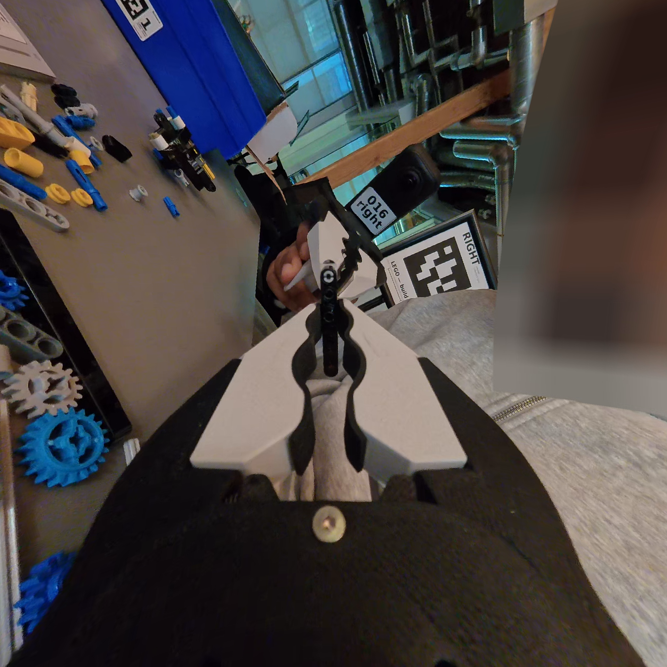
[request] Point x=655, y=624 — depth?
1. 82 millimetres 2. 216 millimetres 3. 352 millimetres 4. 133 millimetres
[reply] 4.
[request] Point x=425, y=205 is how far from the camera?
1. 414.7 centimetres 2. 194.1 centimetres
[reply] 1.
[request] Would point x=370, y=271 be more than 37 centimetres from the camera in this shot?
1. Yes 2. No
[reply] 2.
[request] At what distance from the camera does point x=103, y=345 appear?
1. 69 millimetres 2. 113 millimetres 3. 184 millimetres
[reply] 2.
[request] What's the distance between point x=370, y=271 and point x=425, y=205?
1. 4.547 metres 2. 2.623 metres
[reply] 1.
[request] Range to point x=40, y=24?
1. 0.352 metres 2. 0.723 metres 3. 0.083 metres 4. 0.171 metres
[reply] 4.
